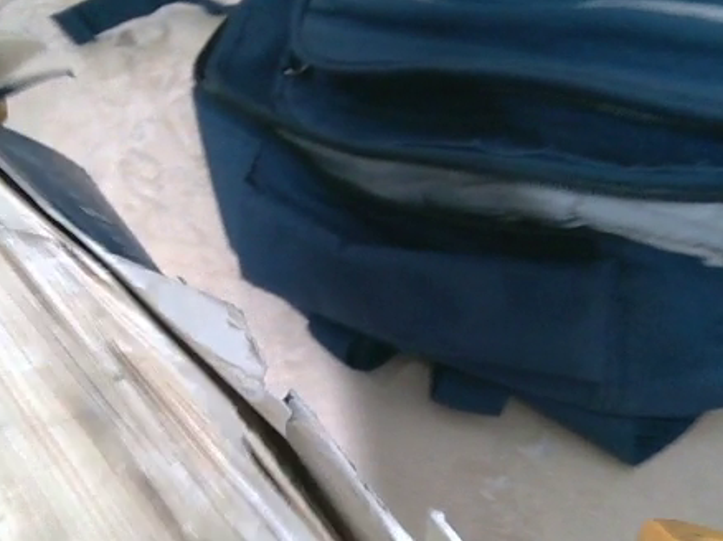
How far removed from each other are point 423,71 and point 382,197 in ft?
0.177

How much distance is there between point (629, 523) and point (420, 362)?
9.5 cm

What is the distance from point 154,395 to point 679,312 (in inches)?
7.17

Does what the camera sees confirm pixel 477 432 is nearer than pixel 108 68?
Yes

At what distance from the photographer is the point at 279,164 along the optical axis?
0.249 meters

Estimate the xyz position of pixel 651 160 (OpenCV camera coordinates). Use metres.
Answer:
(0.090, -0.034, 0.204)

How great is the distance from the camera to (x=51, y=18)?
16.23 inches

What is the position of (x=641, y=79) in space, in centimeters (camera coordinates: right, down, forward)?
(8.8, -6.0, 20.8)

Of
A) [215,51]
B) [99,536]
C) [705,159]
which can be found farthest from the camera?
[215,51]

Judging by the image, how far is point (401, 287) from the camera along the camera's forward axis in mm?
215

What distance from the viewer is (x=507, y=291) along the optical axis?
0.676ft

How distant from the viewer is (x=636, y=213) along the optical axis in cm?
18.2

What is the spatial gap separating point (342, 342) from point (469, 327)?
2.24 inches

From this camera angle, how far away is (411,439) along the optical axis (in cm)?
24.4

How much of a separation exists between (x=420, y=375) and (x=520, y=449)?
4.8 cm

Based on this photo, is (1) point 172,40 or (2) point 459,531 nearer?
(2) point 459,531

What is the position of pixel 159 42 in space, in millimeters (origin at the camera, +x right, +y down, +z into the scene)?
(-122, -138, 403)

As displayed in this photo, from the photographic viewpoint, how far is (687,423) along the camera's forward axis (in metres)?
0.216

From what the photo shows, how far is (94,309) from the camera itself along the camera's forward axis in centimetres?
6.8

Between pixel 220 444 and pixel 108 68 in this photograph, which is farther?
pixel 108 68

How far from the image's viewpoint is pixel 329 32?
288mm

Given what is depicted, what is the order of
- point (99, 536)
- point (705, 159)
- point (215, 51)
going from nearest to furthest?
point (99, 536) < point (705, 159) < point (215, 51)

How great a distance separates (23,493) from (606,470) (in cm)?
20.9
